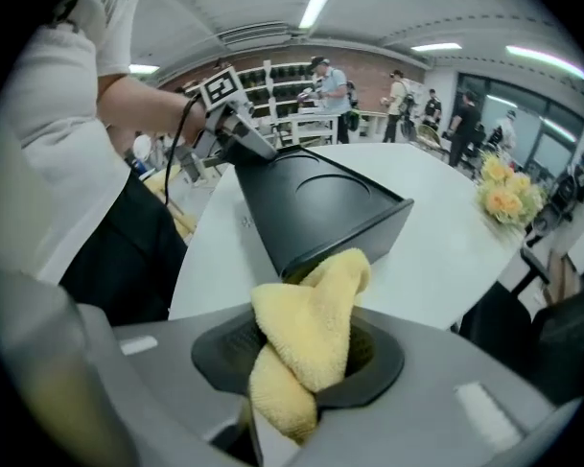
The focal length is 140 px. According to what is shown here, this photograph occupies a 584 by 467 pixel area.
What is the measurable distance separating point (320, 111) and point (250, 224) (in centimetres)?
203.1

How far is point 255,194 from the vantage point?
18.5 centimetres

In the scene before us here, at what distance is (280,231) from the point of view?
139 mm

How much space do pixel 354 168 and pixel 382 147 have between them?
28.1cm

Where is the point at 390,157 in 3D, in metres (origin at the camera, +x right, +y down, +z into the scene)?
(0.340, -0.262, 0.401)

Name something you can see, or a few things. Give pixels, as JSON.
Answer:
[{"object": "cloth", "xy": [306, 338]}]

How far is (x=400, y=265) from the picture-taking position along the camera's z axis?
161mm

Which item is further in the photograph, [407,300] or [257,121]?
[257,121]

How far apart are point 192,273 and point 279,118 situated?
152.28 inches

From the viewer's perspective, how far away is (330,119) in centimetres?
147.9

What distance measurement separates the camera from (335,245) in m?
0.105

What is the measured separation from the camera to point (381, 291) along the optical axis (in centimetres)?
14.4

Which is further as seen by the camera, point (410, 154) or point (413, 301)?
point (410, 154)

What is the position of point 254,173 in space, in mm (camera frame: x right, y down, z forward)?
(-63, -100, 226)

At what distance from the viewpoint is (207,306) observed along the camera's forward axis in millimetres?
158

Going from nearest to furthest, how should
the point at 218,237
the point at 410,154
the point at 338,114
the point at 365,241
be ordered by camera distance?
the point at 365,241, the point at 218,237, the point at 410,154, the point at 338,114

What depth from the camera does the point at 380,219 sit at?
116 millimetres

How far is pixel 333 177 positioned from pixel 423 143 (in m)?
3.159
